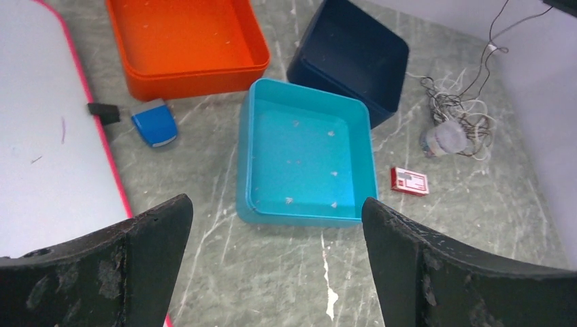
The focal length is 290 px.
(1) Tell me the sideways distance I'd have to cover to line up with the blue eraser at pixel x=153, y=119. I need it in millimetres.
Solution: Looks like 157 millimetres to the left.
(2) Are my fingertips within 700 millimetres of the orange tray at pixel x=193, y=49?
Solution: yes
(3) how far forward along the gripper's pointing direction is the blue eraser at pixel x=153, y=119 relative to the finger tips
I need it in millimetres.
Solution: 182 millimetres ahead.
